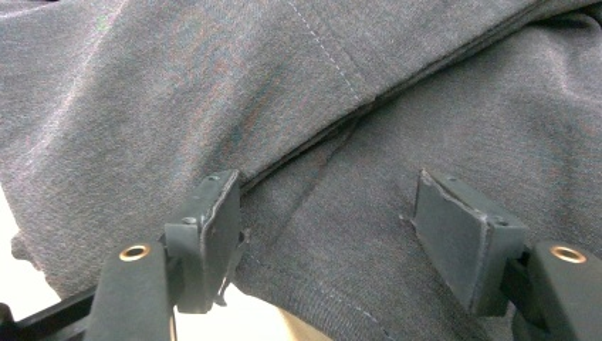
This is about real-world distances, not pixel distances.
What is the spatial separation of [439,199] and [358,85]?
0.144ft

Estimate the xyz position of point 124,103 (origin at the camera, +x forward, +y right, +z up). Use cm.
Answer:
(9.7, -5.5, 2.1)

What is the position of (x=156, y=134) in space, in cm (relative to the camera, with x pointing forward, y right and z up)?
(9.4, -4.4, 1.1)

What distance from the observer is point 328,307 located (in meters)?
0.081

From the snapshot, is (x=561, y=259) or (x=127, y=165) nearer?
(x=561, y=259)

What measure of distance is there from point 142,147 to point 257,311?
0.060m

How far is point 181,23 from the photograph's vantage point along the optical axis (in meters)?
0.107

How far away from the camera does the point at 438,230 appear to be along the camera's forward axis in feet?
0.264

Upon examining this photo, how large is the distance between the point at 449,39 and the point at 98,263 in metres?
0.127

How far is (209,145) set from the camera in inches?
3.55

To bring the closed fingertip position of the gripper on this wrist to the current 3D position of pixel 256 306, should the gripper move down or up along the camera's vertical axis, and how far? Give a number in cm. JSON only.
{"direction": "down", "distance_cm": 3.3}

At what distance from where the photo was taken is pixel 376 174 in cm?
9.8

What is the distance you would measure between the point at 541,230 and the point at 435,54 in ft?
0.198

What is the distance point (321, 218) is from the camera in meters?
0.093

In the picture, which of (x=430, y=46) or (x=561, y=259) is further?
(x=430, y=46)

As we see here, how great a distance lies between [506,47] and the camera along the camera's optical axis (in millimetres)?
102

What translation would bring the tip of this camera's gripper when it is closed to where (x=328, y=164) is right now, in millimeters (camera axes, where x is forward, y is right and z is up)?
(-11, 0, 9)

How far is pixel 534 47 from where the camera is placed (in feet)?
0.324

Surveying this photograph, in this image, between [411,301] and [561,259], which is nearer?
[561,259]

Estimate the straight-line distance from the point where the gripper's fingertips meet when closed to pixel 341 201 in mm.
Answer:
18

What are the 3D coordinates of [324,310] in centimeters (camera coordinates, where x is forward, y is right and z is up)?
(8.1, 0.6, -3.7)

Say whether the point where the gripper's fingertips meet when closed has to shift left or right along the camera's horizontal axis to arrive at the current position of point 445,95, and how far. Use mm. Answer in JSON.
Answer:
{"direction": "right", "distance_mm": 40}

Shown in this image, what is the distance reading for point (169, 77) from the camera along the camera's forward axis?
9.7 centimetres

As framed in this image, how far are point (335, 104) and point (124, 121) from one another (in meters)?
0.067
